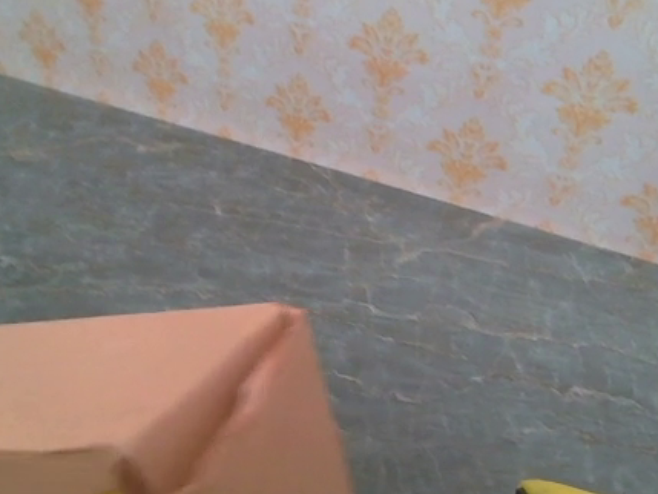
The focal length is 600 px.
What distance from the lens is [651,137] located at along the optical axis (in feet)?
1.25

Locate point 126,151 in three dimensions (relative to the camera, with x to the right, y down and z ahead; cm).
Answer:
(-16.5, -7.8, 49.7)

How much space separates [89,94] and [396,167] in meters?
0.31

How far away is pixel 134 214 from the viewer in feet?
1.38

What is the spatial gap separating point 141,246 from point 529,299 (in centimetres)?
24.9

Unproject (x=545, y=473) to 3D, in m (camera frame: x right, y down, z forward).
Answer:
(0.099, 0.103, 0.265)

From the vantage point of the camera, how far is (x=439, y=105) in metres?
0.44

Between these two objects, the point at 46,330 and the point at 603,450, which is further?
the point at 603,450

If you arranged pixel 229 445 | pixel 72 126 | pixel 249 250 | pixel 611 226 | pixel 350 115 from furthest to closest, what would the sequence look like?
1. pixel 72 126
2. pixel 350 115
3. pixel 611 226
4. pixel 249 250
5. pixel 229 445

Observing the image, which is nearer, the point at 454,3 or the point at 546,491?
the point at 546,491

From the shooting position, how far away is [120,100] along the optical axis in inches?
22.53

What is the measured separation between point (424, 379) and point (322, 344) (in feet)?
0.19

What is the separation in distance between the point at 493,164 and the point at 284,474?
0.40m

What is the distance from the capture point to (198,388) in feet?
0.22

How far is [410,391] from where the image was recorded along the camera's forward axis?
0.30 metres

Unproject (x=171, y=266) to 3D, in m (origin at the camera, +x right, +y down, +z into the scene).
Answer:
(-0.098, 0.012, 0.374)

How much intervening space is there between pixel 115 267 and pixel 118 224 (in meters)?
0.05

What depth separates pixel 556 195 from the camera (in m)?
0.43

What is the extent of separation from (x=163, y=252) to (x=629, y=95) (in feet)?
1.02

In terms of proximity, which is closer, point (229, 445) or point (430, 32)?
point (229, 445)

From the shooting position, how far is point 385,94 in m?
0.45

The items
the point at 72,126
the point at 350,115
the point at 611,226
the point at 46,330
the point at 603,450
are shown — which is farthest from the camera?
the point at 72,126

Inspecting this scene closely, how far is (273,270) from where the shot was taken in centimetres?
37.8
